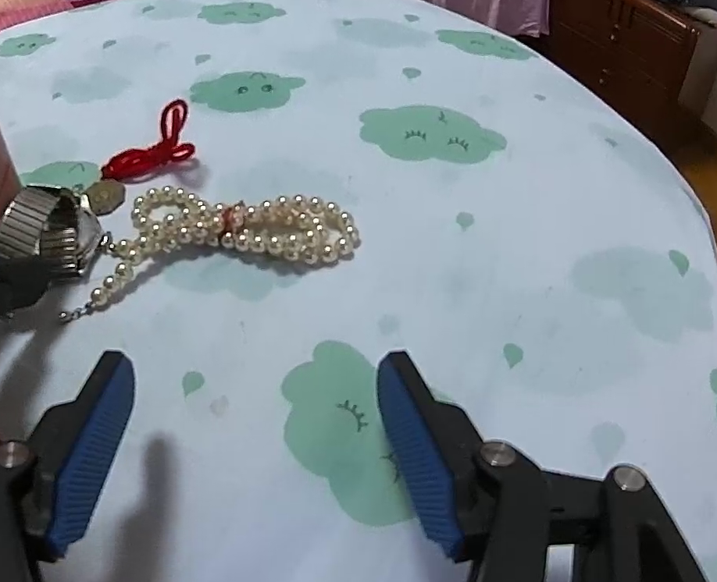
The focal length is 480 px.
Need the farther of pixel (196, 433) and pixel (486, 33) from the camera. pixel (486, 33)
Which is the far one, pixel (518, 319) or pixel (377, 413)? pixel (518, 319)
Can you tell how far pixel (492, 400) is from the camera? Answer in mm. 140 mm
